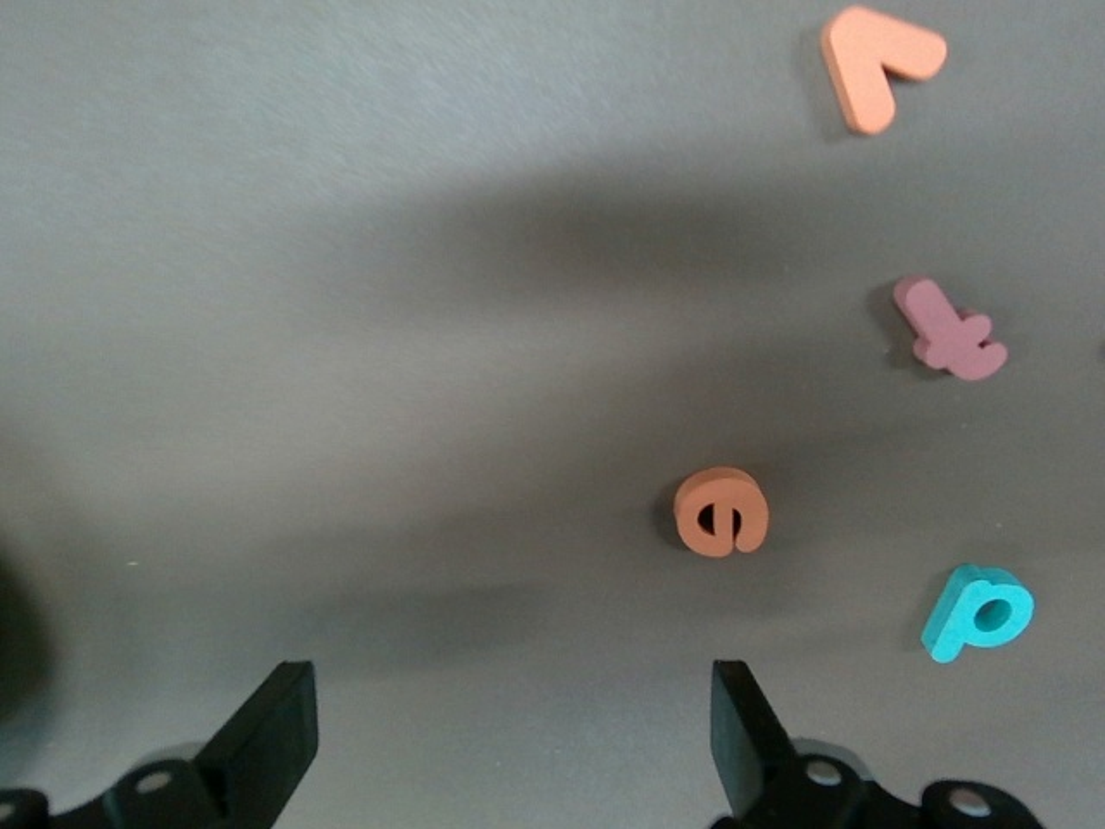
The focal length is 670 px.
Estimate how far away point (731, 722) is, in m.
0.13
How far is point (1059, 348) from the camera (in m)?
0.17
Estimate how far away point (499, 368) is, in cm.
17.7
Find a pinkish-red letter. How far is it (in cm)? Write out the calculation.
Pixel: (948, 330)
Edges: (895, 300), (999, 369)
Span in pixels = sqrt((999 - 895)^2 + (369 - 300)^2) = 125 px
Physical span ≈ 3.3 cm
Depth = focal length * physical span / span in pixels = 670 * 3.3 / 125 = 17.7 cm
